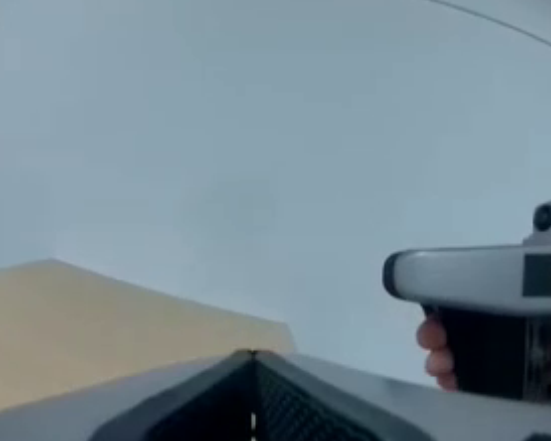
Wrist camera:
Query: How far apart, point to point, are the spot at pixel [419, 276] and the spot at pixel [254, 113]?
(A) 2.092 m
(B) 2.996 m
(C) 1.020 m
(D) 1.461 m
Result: C
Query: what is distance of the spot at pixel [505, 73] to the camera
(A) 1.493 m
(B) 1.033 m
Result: B
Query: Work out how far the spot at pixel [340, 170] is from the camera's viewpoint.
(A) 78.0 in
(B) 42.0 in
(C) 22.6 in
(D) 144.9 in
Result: B
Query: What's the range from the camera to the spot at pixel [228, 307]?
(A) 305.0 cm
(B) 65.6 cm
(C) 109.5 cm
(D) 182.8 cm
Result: C
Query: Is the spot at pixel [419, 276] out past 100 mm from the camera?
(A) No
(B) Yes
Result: B
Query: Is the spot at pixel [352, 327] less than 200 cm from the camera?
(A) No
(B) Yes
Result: B
